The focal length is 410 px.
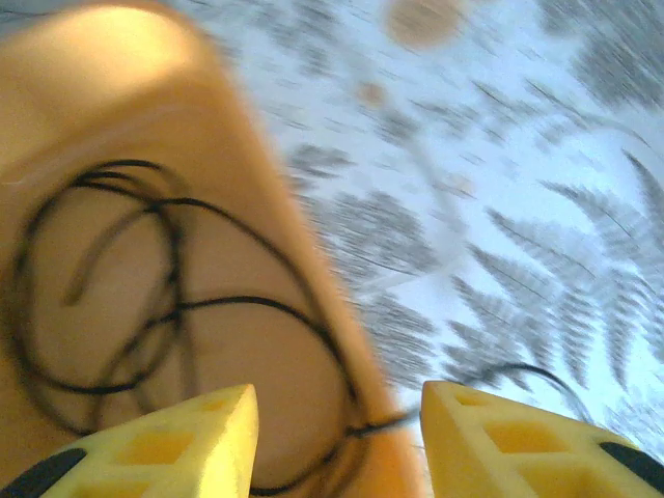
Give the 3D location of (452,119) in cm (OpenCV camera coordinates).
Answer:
(6.0, -6.5, 20.4)

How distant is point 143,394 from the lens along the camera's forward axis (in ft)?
0.639

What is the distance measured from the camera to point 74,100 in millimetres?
186

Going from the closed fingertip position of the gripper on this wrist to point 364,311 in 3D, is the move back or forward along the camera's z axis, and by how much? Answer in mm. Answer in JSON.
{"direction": "forward", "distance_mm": 104}

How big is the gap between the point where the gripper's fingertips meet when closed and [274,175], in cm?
7.9

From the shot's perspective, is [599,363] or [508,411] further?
[599,363]

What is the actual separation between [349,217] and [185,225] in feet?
0.268

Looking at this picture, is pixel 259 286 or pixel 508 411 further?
pixel 259 286

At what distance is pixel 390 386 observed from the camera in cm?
19.2

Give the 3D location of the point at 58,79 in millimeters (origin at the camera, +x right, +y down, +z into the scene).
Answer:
(-120, -73, 174)

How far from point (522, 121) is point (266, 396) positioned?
0.184m

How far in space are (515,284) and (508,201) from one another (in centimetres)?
4.1

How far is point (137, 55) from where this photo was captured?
0.173 m

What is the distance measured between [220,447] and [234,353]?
131mm

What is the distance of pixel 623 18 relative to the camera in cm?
20.4

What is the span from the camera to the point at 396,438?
0.614 ft

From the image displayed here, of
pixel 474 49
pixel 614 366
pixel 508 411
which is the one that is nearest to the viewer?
pixel 508 411

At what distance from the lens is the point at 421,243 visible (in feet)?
0.651

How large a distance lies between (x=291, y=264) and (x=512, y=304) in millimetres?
108

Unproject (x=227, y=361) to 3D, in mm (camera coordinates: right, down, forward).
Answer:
(-51, 54, 194)

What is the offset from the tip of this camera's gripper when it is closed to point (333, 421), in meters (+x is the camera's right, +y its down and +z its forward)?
(-0.002, 0.044, 0.094)

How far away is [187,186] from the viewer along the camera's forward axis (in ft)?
0.670

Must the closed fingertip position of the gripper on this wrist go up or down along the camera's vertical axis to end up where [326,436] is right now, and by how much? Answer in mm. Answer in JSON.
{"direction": "down", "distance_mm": 51}

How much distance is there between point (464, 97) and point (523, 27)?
0.160 feet

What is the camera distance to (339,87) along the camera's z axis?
0.688 ft

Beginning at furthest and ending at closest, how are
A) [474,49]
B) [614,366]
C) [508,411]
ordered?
[474,49], [614,366], [508,411]

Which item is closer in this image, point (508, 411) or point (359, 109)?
point (508, 411)
